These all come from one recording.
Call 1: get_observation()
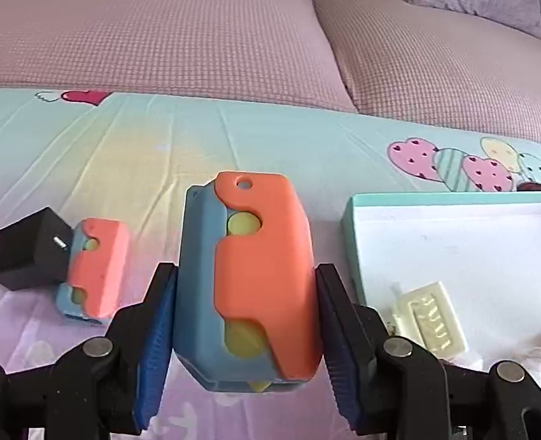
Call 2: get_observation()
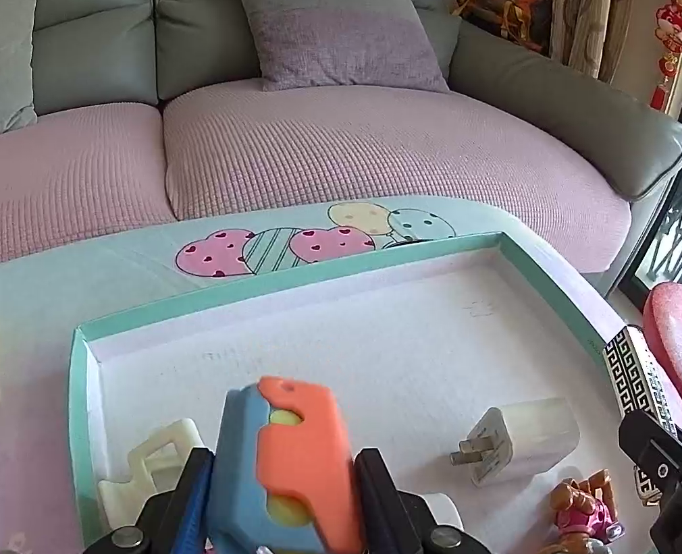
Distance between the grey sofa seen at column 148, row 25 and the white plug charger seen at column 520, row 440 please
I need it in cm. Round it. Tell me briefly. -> approx 96 centimeters
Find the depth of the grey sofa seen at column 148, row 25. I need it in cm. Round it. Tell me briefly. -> 71 centimeters from the camera.
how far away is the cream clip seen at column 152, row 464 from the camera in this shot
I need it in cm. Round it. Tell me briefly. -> Roughly 14 centimeters from the viewpoint.
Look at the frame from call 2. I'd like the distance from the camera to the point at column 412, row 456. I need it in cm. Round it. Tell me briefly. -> About 18 centimeters from the camera.
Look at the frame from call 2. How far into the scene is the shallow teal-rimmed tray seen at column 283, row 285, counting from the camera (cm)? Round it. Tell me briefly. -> I'd say 23 centimeters.
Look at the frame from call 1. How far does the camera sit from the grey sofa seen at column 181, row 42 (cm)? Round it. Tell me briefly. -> Depth: 44 centimeters.
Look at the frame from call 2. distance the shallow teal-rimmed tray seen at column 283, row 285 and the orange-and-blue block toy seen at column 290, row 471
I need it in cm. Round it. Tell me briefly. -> ~15 centimeters
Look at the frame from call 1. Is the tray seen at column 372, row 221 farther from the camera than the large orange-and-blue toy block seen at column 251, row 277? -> yes
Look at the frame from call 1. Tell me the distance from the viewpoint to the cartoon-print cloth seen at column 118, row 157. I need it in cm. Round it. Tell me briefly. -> 30 centimeters or so.
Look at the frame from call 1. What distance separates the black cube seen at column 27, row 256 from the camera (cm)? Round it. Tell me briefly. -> About 19 centimeters from the camera.
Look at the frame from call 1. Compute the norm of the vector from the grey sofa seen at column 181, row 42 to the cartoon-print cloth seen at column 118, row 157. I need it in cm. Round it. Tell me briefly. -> Estimated: 22 centimeters.
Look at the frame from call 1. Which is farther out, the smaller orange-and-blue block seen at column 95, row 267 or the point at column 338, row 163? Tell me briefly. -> That would be the point at column 338, row 163.
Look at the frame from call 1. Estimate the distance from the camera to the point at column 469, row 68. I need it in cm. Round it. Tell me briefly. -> About 50 centimeters.
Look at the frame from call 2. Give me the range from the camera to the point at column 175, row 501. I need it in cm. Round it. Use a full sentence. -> The camera is 8 centimeters from the point at column 175, row 501.
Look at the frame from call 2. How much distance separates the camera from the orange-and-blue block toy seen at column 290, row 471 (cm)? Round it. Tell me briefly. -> Estimated at 9 centimeters.
